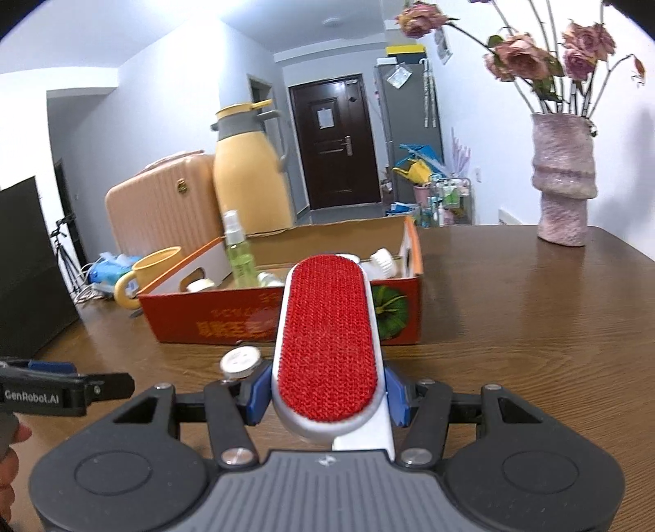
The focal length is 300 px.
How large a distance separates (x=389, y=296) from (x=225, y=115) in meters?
0.478

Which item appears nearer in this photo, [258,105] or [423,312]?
[423,312]

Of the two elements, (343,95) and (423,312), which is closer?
(423,312)

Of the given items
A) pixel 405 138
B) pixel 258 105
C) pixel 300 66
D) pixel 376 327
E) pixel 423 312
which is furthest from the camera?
pixel 300 66

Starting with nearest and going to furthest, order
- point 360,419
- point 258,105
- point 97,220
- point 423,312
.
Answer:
point 360,419
point 423,312
point 258,105
point 97,220

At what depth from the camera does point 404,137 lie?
2624 mm

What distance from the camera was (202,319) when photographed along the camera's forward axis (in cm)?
31.5

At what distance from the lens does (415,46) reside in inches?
87.18

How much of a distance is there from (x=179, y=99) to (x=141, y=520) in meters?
3.364

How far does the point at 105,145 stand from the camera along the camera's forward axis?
2618 mm

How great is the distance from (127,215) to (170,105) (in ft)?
8.979

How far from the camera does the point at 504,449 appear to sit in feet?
0.172

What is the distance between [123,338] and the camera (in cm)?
38.4

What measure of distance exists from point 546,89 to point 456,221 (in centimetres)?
174.3

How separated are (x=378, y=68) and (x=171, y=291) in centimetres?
302.3

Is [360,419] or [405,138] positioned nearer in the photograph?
[360,419]

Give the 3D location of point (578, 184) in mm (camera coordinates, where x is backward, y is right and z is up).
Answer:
(-359, 423, 188)

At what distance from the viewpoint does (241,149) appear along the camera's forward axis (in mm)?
503

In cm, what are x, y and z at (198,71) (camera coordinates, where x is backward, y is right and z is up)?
(-215.5, -126.2, 217.4)

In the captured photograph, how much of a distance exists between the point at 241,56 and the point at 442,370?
387.6cm

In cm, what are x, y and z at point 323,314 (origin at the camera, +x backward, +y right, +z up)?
(-15.1, -0.3, -0.9)

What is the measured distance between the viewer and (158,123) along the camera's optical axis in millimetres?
2446

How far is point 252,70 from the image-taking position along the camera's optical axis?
293.2 cm
